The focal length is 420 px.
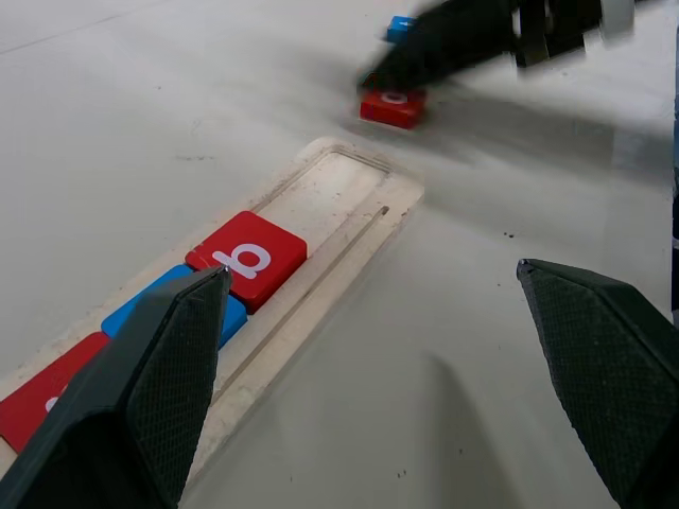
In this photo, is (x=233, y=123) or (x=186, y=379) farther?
(x=233, y=123)

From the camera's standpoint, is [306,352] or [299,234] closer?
[306,352]

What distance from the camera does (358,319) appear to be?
14.3cm

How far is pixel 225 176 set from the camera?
194 mm

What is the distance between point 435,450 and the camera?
11.4cm

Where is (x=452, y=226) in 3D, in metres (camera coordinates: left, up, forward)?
(-0.047, 0.013, 0.177)

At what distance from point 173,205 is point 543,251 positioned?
0.515 feet

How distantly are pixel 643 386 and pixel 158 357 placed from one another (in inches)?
2.92

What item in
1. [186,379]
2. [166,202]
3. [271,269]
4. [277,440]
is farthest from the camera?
[166,202]

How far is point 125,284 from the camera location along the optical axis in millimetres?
146

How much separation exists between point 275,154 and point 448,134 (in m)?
0.10

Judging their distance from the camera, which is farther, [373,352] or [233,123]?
[233,123]

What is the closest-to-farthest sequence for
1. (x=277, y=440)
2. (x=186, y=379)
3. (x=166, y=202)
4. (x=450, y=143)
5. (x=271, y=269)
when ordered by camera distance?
1. (x=186, y=379)
2. (x=277, y=440)
3. (x=271, y=269)
4. (x=166, y=202)
5. (x=450, y=143)

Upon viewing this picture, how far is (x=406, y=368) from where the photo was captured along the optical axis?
13.1 centimetres

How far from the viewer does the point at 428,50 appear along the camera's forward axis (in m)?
0.20

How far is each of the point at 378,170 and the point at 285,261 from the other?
7.7 cm

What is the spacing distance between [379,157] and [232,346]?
4.73 inches

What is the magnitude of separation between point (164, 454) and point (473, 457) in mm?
83

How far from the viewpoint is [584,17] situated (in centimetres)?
17.3

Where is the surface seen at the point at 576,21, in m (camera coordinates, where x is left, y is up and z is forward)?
(-0.100, 0.100, 0.174)

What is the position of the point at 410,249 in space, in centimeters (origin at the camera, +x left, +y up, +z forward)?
(-2.7, 0.2, 16.7)

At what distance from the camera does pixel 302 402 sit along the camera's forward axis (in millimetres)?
121

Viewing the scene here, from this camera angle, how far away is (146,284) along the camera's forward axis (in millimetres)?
145
